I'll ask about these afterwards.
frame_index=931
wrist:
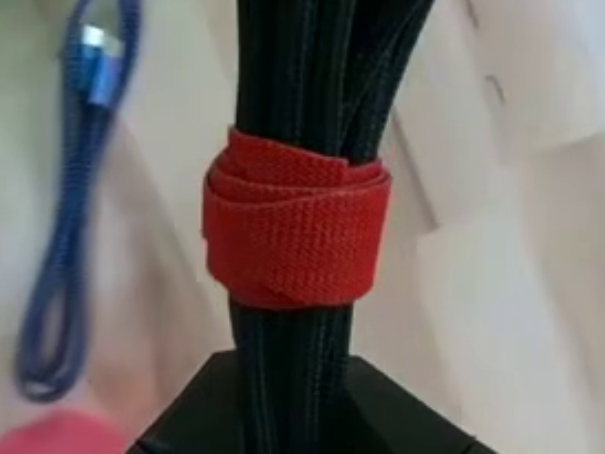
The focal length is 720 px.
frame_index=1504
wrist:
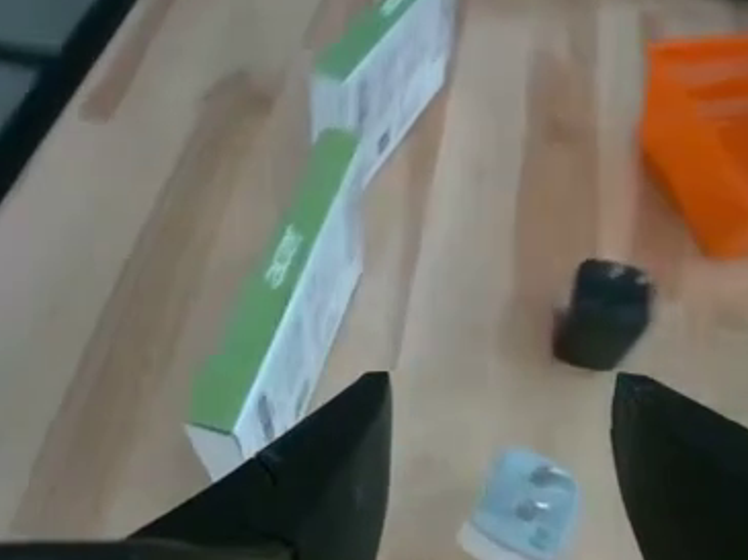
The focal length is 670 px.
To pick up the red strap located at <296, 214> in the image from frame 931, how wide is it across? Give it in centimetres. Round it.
2
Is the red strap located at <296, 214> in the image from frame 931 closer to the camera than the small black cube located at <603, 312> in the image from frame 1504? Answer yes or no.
Yes.
